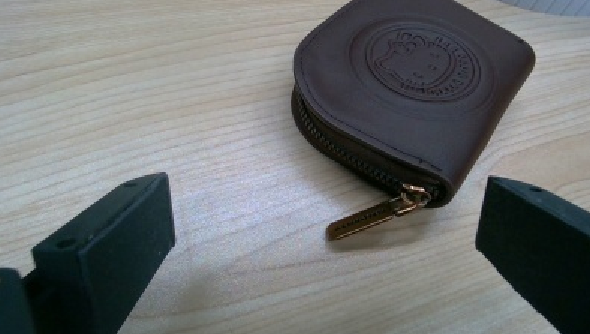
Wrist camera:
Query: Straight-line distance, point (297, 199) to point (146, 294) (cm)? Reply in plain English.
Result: The distance separating point (297, 199) and point (146, 294) is roughly 6 centimeters.
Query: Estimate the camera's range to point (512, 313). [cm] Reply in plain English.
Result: Along the camera's viewing axis, point (512, 313) is 11 centimeters out.
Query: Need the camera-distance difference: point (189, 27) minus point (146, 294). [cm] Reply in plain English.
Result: Point (189, 27) is farther from the camera than point (146, 294) by 7 centimeters.
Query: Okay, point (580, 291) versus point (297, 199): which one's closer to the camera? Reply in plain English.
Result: Point (580, 291) and point (297, 199) differ in depth, and the closer of them is point (580, 291).
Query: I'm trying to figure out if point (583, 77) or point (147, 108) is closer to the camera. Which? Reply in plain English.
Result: Of point (583, 77) and point (147, 108), the one in front from the camera's view is point (147, 108).
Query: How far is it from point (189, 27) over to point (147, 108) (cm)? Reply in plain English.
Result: The distance separating point (189, 27) and point (147, 108) is roughly 6 centimeters.
